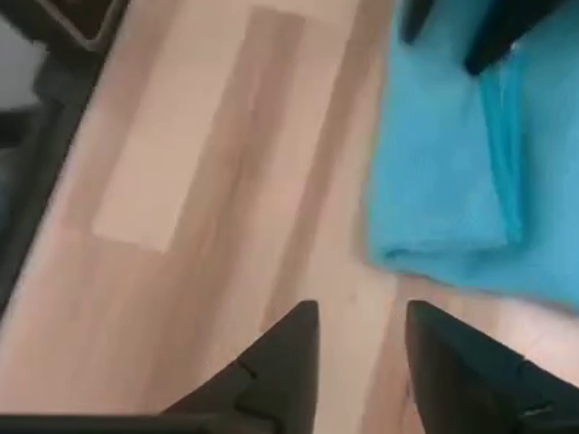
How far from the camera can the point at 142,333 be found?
0.605 feet

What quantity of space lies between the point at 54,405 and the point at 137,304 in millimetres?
48

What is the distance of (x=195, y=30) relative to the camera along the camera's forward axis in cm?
22.1

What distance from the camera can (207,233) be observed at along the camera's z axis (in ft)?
0.63

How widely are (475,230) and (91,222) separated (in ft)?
0.50

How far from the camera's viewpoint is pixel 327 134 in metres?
0.20

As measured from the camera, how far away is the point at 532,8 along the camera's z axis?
0.17 m

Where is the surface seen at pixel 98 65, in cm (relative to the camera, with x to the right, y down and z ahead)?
(-7.7, -6.2, 20.0)

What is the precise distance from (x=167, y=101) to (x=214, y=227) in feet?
0.20

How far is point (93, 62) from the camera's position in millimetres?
197

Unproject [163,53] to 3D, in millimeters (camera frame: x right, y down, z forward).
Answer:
(-56, -73, 220)

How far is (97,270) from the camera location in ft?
0.64

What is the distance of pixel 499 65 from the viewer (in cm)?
18.9

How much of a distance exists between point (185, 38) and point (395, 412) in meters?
0.18

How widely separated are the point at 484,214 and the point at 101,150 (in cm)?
16.0

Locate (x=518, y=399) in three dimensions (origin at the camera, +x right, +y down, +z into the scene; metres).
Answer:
(0.030, 0.024, 0.059)

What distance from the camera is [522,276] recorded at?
0.545 feet

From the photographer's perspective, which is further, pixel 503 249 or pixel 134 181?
pixel 134 181

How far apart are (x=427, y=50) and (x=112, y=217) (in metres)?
0.14
